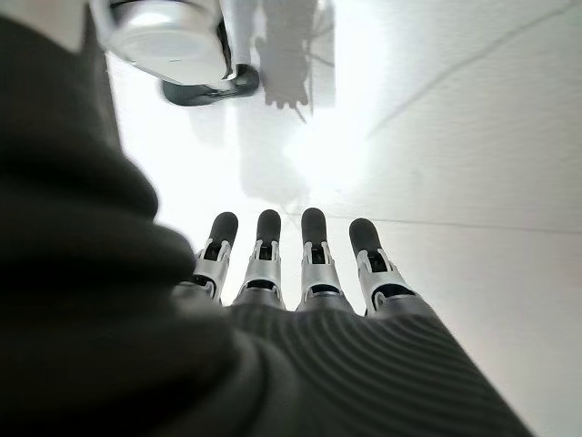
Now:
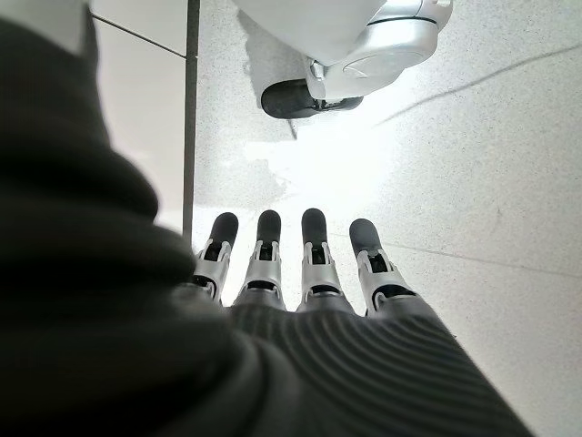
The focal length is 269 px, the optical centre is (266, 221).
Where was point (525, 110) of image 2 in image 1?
[423, 68]
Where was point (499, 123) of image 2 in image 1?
[400, 85]
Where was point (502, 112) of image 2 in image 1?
[401, 73]
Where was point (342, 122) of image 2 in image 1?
[255, 105]
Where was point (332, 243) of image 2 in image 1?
hidden
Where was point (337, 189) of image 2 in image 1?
[264, 171]
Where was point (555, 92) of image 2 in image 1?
[450, 44]
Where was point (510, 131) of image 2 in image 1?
[413, 91]
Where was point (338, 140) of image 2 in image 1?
[255, 123]
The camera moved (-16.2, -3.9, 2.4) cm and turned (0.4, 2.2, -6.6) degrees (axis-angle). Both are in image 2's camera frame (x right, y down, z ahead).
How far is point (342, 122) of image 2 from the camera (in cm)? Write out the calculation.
In image 1: (255, 105)
Lens distortion: small
Corrected for the turn = (255, 105) rotated by (-0.4, -2.2, 6.6) degrees = (258, 106)
Disparity in x = 258 - 342 = -84 px
Pixels from centre = 258 - 266 = -8 px
Depth = (focal length * move right - pixels from centre * move ahead) / disparity = (269 * (-16.2) - (-8) * 2.4) / (-84) = (-4357.8 - (-19.2)) / (-84) = -4338.6 / (-84) = 51.7 cm
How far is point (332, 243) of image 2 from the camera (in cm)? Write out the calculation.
In image 1: hidden, so can't triangulate
Depth by eye ~ 59.9 cm
